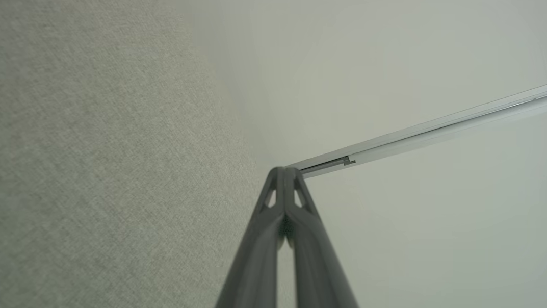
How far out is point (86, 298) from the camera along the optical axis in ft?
0.463

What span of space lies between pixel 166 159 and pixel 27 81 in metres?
0.104

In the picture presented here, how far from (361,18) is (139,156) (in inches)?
22.93

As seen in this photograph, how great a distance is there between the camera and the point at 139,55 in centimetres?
24.3

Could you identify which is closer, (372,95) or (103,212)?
(103,212)

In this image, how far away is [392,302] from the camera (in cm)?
98.7

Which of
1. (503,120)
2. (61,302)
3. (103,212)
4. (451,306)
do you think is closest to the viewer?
(61,302)

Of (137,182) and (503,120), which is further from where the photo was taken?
(503,120)

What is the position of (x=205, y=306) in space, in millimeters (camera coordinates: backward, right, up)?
(-212, -57, -129)

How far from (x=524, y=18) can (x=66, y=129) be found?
83.0 centimetres

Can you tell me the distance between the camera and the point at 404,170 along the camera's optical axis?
72.8 cm

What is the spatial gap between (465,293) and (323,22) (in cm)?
110.9

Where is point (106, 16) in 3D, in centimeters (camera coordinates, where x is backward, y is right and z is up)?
(-22.2, -14.5, 12.0)

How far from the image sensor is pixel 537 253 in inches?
29.70

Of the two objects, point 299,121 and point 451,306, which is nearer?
point 299,121

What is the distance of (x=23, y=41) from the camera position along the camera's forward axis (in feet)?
0.505

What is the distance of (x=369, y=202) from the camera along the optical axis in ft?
2.624

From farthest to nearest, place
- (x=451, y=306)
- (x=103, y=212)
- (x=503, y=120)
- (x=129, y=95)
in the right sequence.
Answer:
(x=451, y=306) → (x=503, y=120) → (x=129, y=95) → (x=103, y=212)

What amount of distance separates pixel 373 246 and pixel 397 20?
72.8 cm

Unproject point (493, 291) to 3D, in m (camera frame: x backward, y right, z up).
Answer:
(-0.856, 0.839, -0.528)

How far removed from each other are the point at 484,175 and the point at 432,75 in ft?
1.170

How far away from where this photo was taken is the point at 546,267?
740 mm

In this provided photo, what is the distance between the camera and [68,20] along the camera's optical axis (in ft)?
0.612
